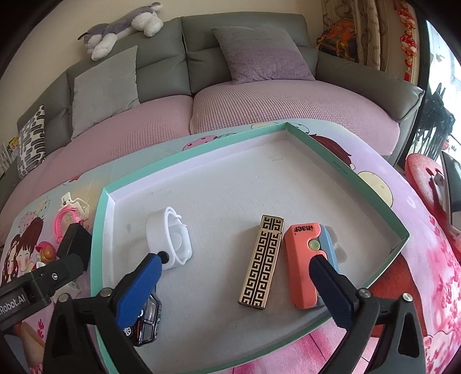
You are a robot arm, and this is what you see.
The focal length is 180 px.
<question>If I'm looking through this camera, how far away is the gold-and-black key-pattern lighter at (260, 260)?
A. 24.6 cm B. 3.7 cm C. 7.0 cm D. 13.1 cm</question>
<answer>D</answer>
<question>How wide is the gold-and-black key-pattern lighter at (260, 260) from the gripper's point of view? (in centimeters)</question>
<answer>2.0 cm</answer>
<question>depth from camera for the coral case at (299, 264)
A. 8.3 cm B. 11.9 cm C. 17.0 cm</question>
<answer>B</answer>
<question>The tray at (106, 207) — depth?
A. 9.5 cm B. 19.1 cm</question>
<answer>B</answer>
